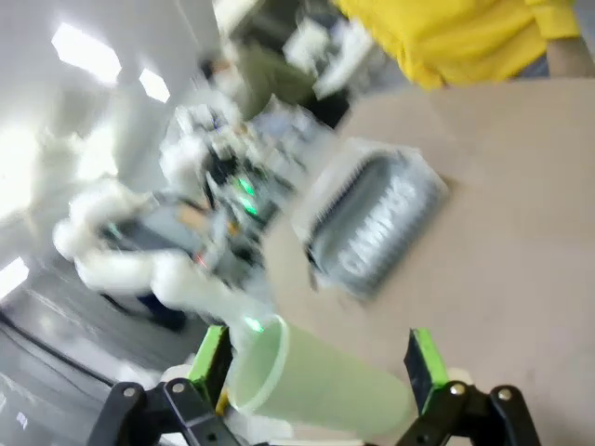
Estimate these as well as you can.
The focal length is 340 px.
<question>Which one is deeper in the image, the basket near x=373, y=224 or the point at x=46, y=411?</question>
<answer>point at x=46, y=411</answer>
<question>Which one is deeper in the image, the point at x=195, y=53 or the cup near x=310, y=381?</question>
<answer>point at x=195, y=53</answer>
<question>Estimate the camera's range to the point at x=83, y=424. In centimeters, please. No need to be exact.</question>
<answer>211</answer>
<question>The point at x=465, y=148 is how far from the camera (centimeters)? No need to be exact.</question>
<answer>43</answer>
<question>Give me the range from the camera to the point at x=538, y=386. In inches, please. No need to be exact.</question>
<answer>8</answer>
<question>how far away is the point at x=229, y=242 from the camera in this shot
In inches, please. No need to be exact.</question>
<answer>93</answer>
